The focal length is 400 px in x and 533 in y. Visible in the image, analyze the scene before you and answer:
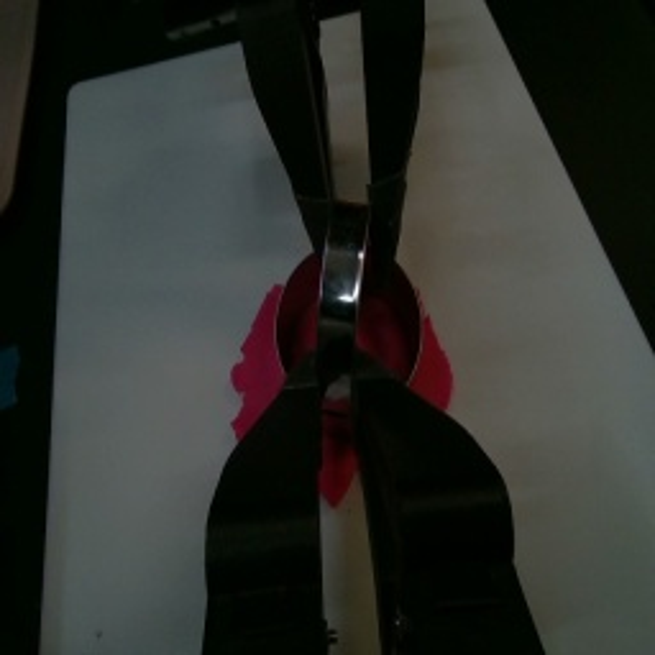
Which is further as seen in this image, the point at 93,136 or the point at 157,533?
the point at 93,136

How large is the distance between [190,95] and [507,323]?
18.4cm

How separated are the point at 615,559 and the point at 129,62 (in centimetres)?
29.6

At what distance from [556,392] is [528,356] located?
16mm

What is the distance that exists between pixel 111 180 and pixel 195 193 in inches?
1.78

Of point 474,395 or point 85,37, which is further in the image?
point 85,37

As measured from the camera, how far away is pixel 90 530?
0.524 feet

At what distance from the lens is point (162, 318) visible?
0.602 ft

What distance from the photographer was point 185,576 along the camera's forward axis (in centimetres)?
15.5

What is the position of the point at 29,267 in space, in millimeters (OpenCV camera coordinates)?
(-145, -24, 191)

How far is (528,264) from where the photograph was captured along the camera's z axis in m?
0.183

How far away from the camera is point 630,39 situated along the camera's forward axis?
0.733 ft

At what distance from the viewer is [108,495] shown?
0.163m

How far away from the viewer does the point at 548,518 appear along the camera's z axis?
0.510 ft

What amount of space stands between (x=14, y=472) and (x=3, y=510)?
0.011 meters

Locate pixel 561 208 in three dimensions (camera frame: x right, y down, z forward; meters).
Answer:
(0.112, -0.045, 0.191)

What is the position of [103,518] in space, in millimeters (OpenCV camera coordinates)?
(-92, 57, 161)

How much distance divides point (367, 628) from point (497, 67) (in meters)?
0.215

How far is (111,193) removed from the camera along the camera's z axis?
0.660 feet

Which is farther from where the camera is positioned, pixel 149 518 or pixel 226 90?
pixel 226 90

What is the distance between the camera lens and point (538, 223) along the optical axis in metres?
0.189
